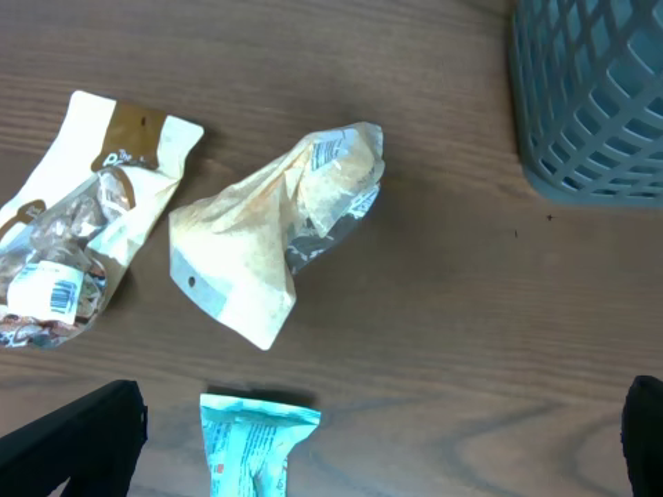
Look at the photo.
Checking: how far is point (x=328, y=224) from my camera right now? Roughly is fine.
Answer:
38 cm
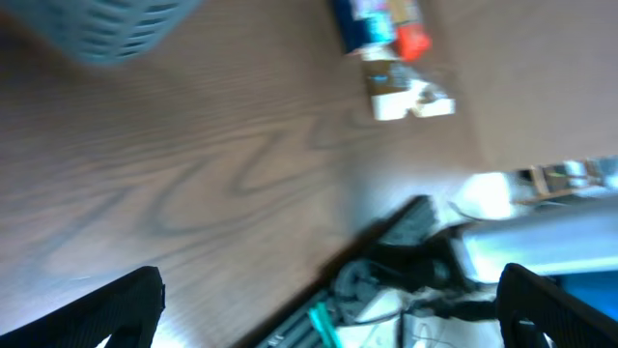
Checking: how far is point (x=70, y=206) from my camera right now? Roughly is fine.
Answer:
26 cm
